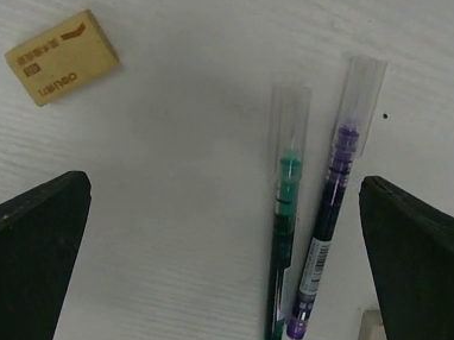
**Question:** Teleop here, how wide is the small tan eraser at (70,54) so I can set the jaws? Answer in millimetres. No need to be exact. Answer in a sentence.
**Answer:** Side to side, the width of the small tan eraser at (70,54) is about 21 millimetres.

**Question:** What's the camera depth reading for the small tan eraser at (70,54)? Answer in millimetres. No need to be exact. Answer in a sentence.
**Answer:** In camera coordinates, the small tan eraser at (70,54) has a depth of 158 millimetres.

**Question:** wondering how long the small tan eraser at (70,54) is
Answer in millimetres. No need to be exact. Answer in a sentence.
**Answer:** The estimated length of the small tan eraser at (70,54) is 32 millimetres.

